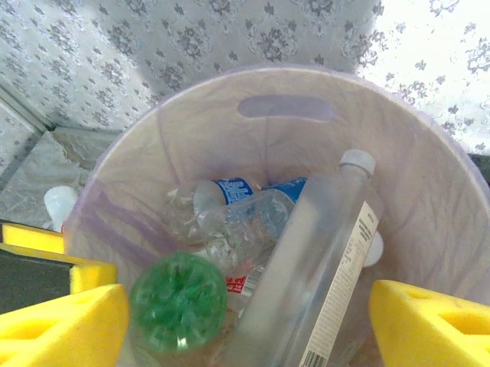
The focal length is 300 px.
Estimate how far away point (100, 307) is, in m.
0.078
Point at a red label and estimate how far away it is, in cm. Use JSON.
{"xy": [235, 284], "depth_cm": 27.2}
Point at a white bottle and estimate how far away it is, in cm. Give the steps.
Position in the image: (288, 326)
Opposite edges: (275, 250), (353, 288)
Size in the image = √((353 − 275)² + (288 − 250)²) = 87 px
Actual size ≈ 6.2 cm
Depth = focal length × actual size / size in the image = 300 × 6.2 / 87 = 21.4 cm
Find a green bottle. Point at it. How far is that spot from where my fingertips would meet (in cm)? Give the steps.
Where the fingertips would meet: pixel (249, 296), depth ≈ 9.3 cm
Green bottle: pixel (178, 302), depth ≈ 17.3 cm
Forward = object depth − fingertip depth = 17.3 − 9.3 = 8.0 cm
Right of the fingertips ≈ -4.1 cm
Down from the fingertips ≈ 3.4 cm
Distance = √(forward² + right² + down²) = √(8.0² + (-4.1)² + 3.4²) = 9.6 cm
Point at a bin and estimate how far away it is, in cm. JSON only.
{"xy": [278, 122], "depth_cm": 29.2}
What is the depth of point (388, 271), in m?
0.276
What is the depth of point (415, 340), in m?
0.071
